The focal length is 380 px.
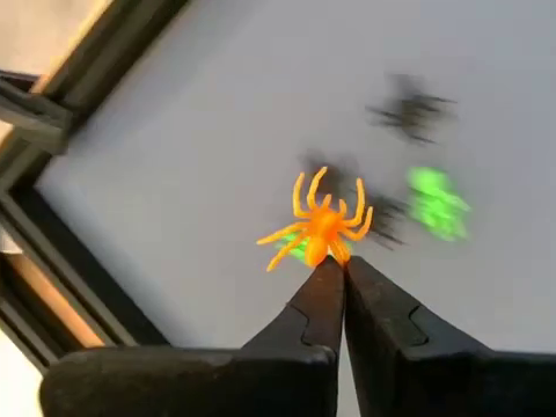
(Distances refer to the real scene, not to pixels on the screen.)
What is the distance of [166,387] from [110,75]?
200 mm

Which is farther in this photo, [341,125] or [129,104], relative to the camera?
[129,104]

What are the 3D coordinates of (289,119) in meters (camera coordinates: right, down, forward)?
(0.006, -0.045, 0.190)

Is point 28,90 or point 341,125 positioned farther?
point 28,90

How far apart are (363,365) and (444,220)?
12.0 cm

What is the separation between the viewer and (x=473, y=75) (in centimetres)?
16.8

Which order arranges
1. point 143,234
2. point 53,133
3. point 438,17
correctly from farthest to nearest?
point 143,234 → point 53,133 → point 438,17

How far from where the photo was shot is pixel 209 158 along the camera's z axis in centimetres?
20.3

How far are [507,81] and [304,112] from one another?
9.4cm

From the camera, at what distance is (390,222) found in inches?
7.37

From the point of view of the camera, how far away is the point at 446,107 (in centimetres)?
17.3

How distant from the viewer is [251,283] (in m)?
0.21

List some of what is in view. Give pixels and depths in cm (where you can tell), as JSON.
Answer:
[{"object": "orange spider", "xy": [319, 218]}, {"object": "black spider", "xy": [410, 109], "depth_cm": 17.6}, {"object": "green trinket", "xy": [437, 207], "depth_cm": 17.6}]

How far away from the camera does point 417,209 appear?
0.601 feet

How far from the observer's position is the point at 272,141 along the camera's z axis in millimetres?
194

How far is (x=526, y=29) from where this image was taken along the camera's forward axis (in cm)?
16.0

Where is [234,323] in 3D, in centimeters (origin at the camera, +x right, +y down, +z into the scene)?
(-2.5, 6.6, 21.7)

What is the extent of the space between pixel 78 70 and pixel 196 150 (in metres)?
0.07
